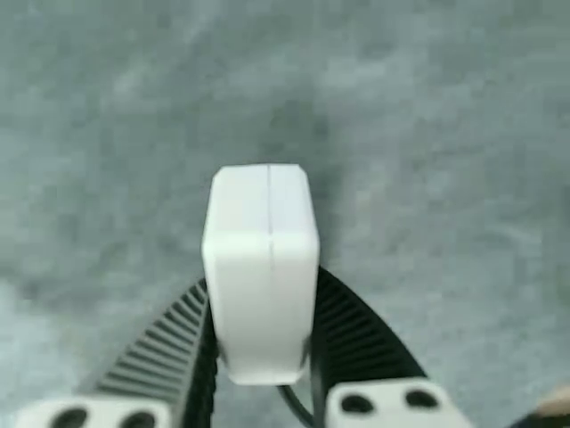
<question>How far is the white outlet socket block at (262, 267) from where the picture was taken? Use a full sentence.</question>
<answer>In this image, the depth of the white outlet socket block at (262, 267) is roughly 8.1 centimeters.</answer>
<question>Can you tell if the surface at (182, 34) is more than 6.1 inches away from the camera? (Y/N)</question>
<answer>N</answer>
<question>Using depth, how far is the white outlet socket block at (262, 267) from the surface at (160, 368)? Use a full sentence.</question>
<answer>The estimated distance from the surface at (160, 368) to the white outlet socket block at (262, 267) is 2.9 centimeters.</answer>
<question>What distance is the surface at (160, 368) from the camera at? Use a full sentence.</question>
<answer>The distance from the camera to the surface at (160, 368) is 8.1 centimeters.</answer>
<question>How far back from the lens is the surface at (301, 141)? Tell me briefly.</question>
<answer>The surface at (301, 141) sits 10.2 centimeters from the camera.</answer>
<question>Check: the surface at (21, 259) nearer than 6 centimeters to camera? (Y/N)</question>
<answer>N</answer>
